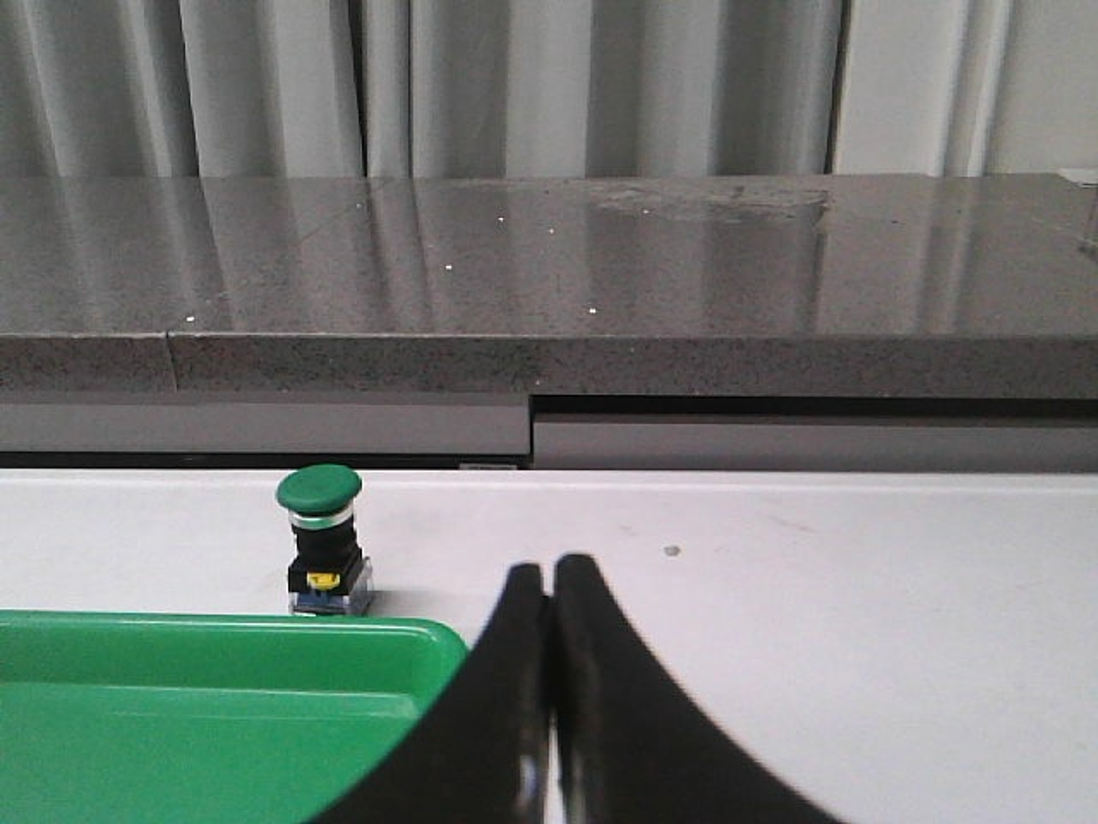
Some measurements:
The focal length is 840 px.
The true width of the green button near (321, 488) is 4 centimeters.
